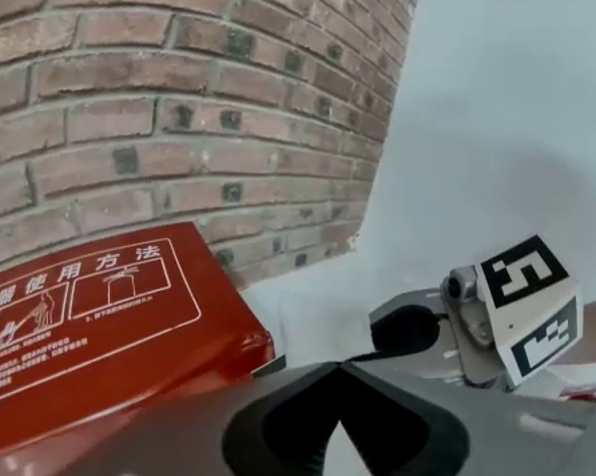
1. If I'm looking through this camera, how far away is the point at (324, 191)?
About 49.1 centimetres.
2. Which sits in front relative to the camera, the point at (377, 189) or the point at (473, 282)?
The point at (473, 282).
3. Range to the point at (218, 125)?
About 29.4 centimetres.
